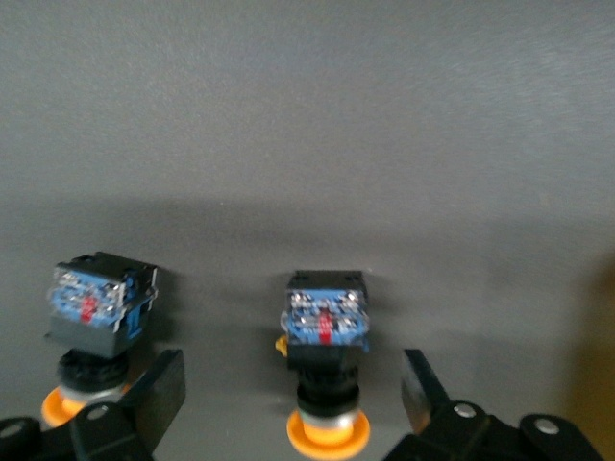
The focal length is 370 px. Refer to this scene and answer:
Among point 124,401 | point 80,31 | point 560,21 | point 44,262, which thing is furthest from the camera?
point 44,262

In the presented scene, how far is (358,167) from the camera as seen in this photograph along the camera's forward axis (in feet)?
0.555

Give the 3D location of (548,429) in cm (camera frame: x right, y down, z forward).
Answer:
(6.0, 5.0, 9.2)

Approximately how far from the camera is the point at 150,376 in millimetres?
126

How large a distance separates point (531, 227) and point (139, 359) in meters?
0.209

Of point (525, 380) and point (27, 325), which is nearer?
point (525, 380)

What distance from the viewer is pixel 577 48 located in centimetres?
15.0

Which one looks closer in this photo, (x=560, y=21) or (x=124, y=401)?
(x=124, y=401)

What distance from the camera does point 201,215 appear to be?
18.2 cm

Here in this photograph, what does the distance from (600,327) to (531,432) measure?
0.111 meters

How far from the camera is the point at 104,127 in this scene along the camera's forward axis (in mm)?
177

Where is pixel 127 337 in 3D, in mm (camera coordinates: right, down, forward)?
(-87, 50, 176)

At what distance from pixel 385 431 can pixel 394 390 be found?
2.5cm

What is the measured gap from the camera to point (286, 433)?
0.665 ft

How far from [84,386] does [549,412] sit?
0.225 meters

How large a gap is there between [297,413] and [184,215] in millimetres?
111

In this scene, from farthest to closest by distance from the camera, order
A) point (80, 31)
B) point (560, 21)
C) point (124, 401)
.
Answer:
point (80, 31), point (560, 21), point (124, 401)

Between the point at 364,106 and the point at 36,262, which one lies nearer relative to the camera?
the point at 364,106

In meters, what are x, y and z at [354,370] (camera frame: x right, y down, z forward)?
(0.020, 0.062, 0.167)

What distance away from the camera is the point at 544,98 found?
0.510 ft

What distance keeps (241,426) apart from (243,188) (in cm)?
13.1

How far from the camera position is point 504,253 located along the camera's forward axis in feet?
0.558

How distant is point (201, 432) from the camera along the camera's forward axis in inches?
8.17
